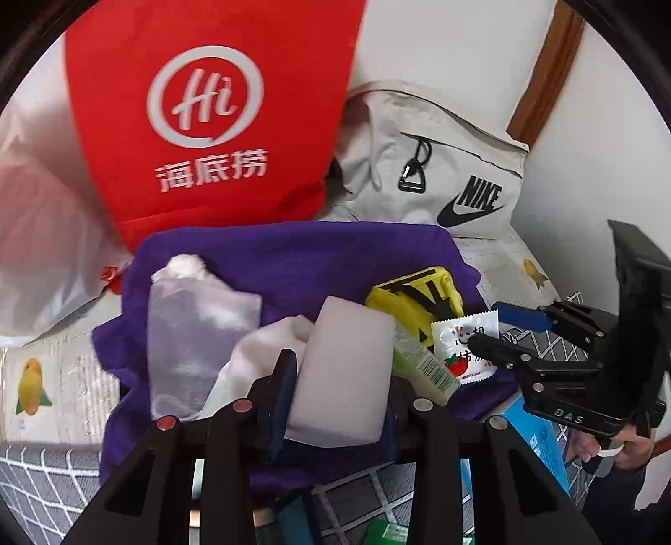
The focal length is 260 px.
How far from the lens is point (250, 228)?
226 mm

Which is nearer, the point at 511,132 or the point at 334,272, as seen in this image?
the point at 334,272

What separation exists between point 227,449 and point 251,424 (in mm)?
16

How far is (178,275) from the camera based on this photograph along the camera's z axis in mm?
189

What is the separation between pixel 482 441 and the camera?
61 millimetres

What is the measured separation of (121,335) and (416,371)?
0.680 feet

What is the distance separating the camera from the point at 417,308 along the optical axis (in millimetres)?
230

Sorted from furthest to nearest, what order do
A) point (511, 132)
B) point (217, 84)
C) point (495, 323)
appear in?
1. point (511, 132)
2. point (495, 323)
3. point (217, 84)

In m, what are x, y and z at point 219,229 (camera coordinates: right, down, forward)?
(-0.104, -0.058, 0.219)

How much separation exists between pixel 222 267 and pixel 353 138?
0.647 ft

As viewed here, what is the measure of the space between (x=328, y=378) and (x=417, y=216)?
0.793 feet

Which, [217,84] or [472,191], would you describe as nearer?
[217,84]

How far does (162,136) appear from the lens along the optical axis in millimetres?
137

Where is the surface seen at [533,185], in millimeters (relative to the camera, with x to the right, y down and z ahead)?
(483, -254, 436)

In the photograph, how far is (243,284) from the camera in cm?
22.4

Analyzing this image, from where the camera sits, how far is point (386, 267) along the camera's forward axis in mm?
267

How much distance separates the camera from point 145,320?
0.502ft

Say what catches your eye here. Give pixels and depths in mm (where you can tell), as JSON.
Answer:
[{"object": "white foam block", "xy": [348, 361], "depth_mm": 101}, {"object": "purple towel", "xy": [315, 260], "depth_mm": 253}, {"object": "red paper bag", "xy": [210, 118], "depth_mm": 143}, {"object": "white plastic bag", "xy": [38, 235]}, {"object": "clear plastic bag", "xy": [193, 336]}, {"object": "beige Nike bag", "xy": [440, 180], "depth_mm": 255}]
